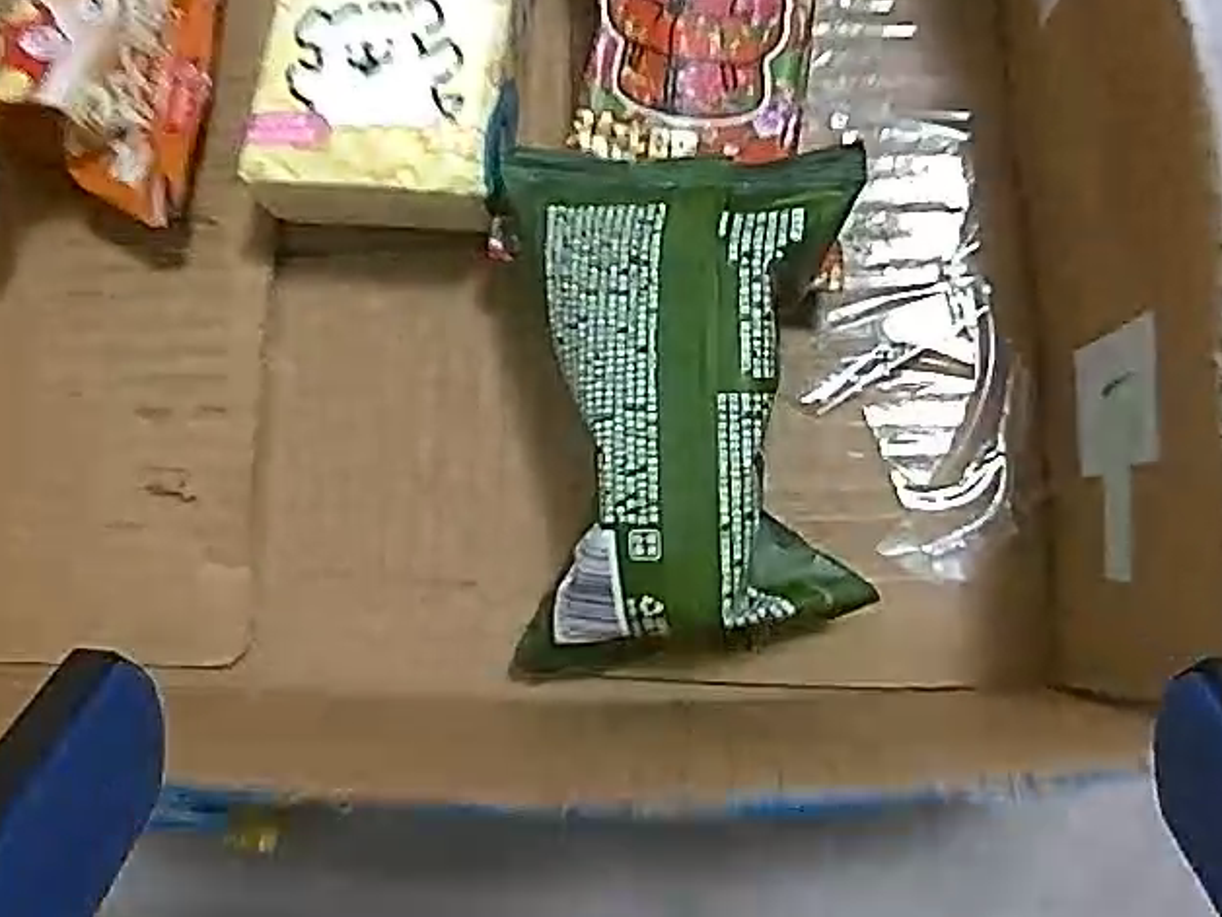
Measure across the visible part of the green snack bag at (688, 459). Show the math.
Real size ≈ 10.4 cm
Endpoints: (683, 159), (692, 652)
Apparent size = √((692 - 683)² + (652 - 159)²) = 493 px
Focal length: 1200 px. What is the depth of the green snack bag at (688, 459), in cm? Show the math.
Depth = focal length · real size / apparent size = 1200 · 10.4 / 493 = 25.3 cm
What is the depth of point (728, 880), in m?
0.267
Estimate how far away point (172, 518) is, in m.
0.289
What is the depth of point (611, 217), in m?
0.253
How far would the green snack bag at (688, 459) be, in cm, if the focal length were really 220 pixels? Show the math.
Depth = focal length · real size / apparent size = 220 · 10.4 / 493 = 4.6 cm
